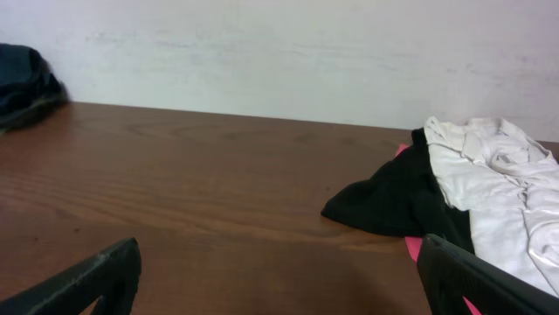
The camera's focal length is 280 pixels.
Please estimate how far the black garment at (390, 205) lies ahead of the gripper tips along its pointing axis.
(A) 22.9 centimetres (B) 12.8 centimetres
(A)
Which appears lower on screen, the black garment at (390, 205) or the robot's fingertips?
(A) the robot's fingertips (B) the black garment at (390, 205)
(A)
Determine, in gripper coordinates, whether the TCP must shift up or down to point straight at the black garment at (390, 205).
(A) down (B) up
(A)
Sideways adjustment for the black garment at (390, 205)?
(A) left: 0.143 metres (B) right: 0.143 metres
(B)
